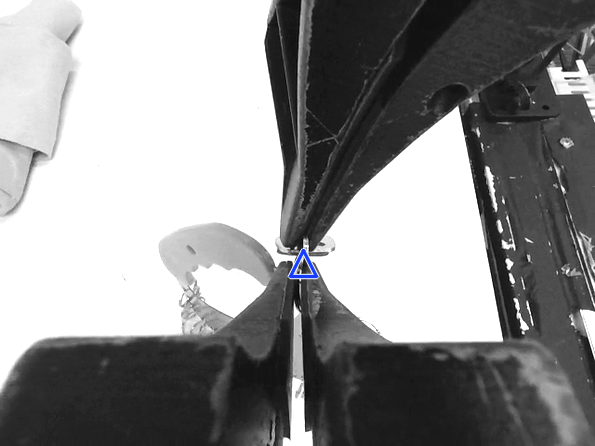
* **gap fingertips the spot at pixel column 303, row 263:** 1.4 centimeters.
